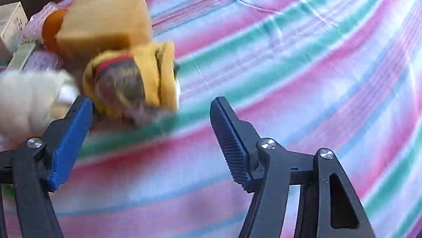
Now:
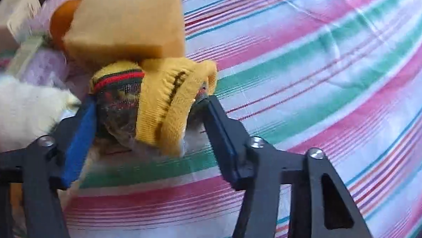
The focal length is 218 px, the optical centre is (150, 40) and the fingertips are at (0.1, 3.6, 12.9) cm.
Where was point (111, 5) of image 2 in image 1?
[92, 10]
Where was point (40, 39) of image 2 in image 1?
[34, 43]
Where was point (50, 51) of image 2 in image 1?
[43, 52]
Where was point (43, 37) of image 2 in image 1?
[36, 41]
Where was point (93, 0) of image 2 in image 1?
[78, 7]
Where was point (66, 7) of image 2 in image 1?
[55, 14]
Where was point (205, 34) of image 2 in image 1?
[169, 31]
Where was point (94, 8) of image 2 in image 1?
[78, 13]
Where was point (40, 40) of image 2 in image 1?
[33, 44]
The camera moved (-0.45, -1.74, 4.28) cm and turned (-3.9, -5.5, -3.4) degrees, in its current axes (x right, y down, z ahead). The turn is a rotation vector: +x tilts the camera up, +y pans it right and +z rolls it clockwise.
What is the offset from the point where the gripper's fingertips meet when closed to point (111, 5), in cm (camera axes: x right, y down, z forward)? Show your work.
In image 1: (92, 10)
Lens distortion: small
Without the rotation = (92, 10) rotated by (3.9, 5.5, 3.4) degrees = (116, -7)
Disparity in y = -7 - 5 = -12 px
Pixels from centre = -7 - 40 = -47 px
Depth = (focal length × move down - pixels from centre × move ahead) / disparity = (218 × (-1.74) - (-47) × 4.28) / (-12) = (-379.32 - (-201.16)) / (-12) = -178.16 / (-12) = 14.8 cm
Right of the camera = (x - centre x) × depth / focal length = (111 - 150) × 14.8 / 218 = -2.6 cm
Down from the camera = (y - centre y) × depth / focal length = (5 - 40) × 14.8 / 218 = -2.4 cm
From the fingertips = (right, down, depth) - fingertips = (-2.6, -2.4, 14.8) - (0.1, 3.6, 12.9) = (-2.7, -6.0, 1.9) cm
Between the fingers? no
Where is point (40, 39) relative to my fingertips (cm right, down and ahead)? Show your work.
In image 1: (34, 43)
Lens distortion: too large to triangulate
Depth by eye ≈ 19.7 cm
Right of the camera ≈ -10.9 cm
Down from the camera ≈ -0.1 cm
From the fingertips = (right, down, depth) - fingertips = (-10.9, -0.1, 19.7) - (0.1, 3.6, 12.9) = (-11.0, -3.7, 6.8) cm
Between the fingers? no
